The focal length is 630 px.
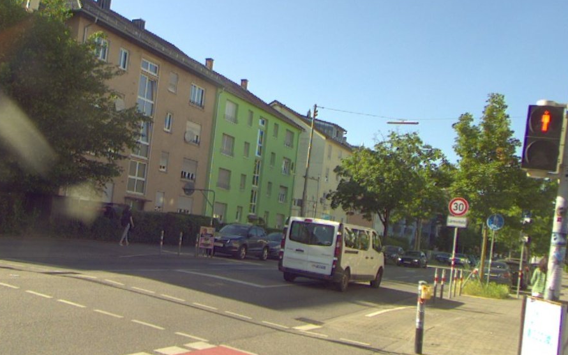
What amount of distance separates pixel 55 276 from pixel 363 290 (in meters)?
11.2

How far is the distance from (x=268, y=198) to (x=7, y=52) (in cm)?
4125

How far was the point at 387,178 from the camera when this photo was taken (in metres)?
52.8

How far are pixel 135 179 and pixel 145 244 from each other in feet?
40.4

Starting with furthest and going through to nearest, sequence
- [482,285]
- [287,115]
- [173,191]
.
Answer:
[287,115]
[173,191]
[482,285]

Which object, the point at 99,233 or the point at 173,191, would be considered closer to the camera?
the point at 99,233

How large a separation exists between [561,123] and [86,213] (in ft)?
78.0

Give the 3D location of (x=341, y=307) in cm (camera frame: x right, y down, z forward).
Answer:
(131, 299, 1545)

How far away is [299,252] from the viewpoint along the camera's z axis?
18538 millimetres

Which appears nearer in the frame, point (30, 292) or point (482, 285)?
point (30, 292)

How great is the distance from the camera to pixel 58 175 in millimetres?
21897

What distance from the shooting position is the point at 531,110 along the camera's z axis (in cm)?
593

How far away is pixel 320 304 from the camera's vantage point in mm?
15368

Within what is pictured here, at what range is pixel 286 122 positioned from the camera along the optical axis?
208 ft

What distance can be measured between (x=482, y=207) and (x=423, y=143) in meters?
28.9

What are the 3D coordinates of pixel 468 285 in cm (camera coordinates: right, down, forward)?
(693, 404, 2614)

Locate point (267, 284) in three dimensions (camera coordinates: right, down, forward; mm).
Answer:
(-506, 2888, 17841)

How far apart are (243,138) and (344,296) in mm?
38191

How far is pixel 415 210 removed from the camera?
59.4m

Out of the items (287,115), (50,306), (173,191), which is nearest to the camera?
(50,306)

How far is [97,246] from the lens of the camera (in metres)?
23.8

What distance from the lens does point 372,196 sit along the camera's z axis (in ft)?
190
